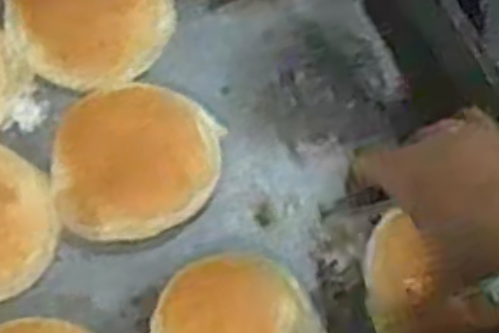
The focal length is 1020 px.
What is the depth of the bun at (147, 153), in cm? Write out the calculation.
Opposite edges: (50, 166), (222, 166)
True size ≈ 10.3 cm
Size in pixels = 222 − 50 = 172 px
Distance = focal length × true size / size in pixels = 1020 × 10.3 / 172 = 61.1 cm
